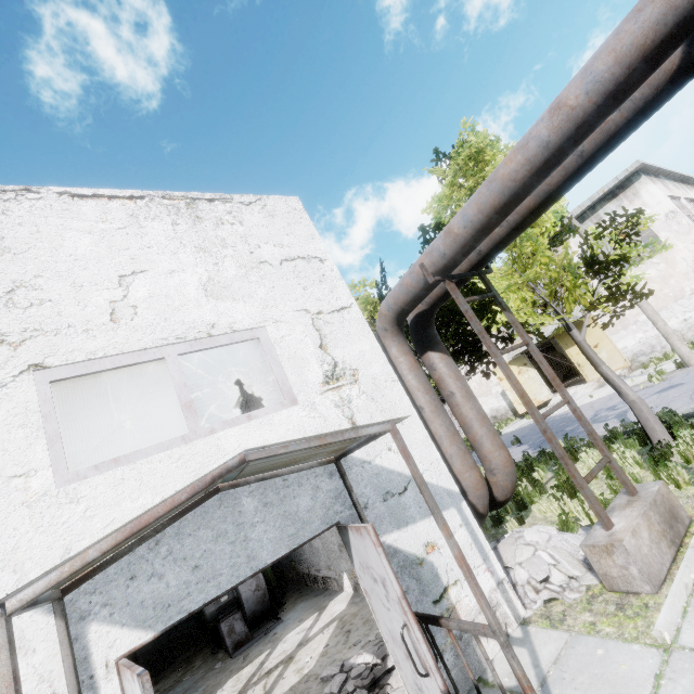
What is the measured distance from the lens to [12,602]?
6.17 feet

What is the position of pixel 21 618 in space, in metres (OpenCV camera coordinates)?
(-2.70, 2.25, 2.87)

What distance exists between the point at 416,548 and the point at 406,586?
46 cm

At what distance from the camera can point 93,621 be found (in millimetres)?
3037

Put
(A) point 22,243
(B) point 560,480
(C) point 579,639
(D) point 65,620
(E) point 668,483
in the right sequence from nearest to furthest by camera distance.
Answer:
(D) point 65,620, (C) point 579,639, (A) point 22,243, (E) point 668,483, (B) point 560,480

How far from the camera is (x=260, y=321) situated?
529 centimetres

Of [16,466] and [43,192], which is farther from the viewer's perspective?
[43,192]

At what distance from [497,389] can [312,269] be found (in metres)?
27.6

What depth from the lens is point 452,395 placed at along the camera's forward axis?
7125 mm

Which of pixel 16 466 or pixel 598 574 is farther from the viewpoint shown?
pixel 598 574

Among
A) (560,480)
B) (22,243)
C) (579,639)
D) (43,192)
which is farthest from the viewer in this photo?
(560,480)

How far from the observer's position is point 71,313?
4184mm

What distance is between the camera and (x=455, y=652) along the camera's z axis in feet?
13.7

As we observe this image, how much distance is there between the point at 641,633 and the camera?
3.62 metres

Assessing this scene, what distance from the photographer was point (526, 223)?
5.44m

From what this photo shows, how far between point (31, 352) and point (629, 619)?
7257 mm

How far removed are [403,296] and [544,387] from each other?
81.5 ft

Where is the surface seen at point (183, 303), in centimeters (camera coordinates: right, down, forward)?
(-230, -62, 489)

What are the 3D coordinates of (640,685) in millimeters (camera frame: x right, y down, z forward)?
(2640, 3050, 3123)

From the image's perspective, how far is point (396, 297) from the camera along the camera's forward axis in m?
6.43

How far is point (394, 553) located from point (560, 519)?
3.86 m

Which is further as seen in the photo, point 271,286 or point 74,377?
point 271,286

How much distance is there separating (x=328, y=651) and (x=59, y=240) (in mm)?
8007
